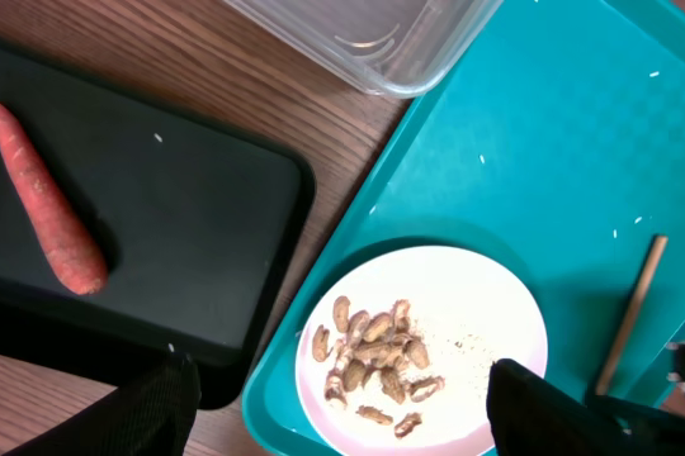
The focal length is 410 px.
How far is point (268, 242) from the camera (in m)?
0.291
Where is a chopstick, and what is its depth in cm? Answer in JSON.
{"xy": [661, 241], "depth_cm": 30.9}
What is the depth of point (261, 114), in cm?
27.3
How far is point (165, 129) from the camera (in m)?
0.268
